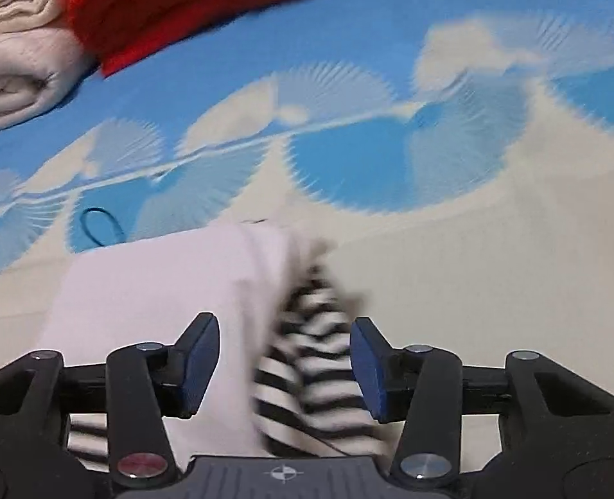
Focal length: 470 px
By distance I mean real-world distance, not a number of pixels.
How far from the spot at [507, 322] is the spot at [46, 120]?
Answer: Just about 92.5 cm.
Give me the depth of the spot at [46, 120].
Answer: It's about 86.2 cm away.
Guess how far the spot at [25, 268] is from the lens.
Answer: Somewhere near 54.2 cm.
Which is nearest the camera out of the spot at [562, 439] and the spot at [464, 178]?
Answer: Should be the spot at [562, 439].
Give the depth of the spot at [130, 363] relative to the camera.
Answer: 8.7 cm from the camera.
